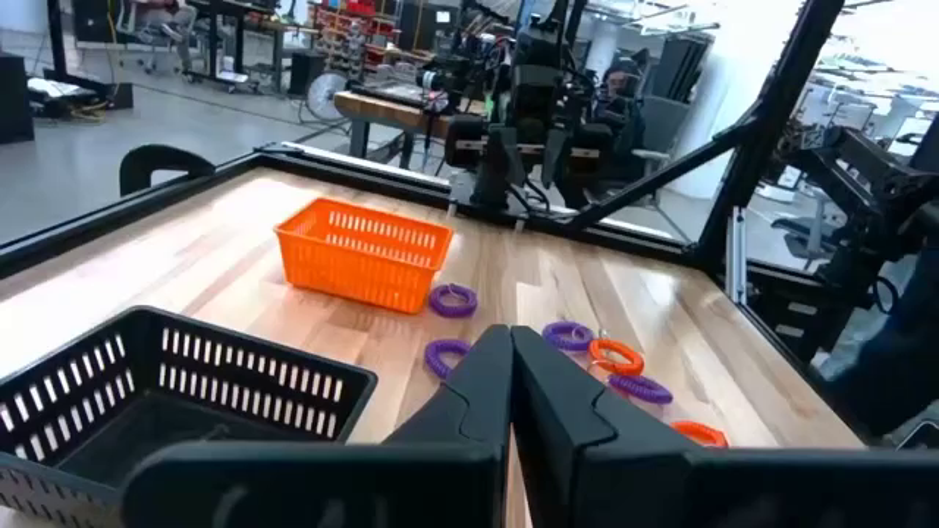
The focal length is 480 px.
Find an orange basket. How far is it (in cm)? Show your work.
Location: (363, 254)
Edges: (278, 233), (434, 271)
Size in pixels = √((434 − 278)² + (271 − 233)²) = 161 px
True size ≈ 14.2 cm
Depth = focal length × true size ÷ size in pixels = 480 × 14.2 ÷ 161 = 42.3 cm
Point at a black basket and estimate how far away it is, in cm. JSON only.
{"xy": [165, 380], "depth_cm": 29.3}
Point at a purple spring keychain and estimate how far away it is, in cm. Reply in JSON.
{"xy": [445, 345], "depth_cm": 40.7}
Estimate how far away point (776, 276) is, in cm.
78.8
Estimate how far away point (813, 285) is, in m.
0.797
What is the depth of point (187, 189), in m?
0.575
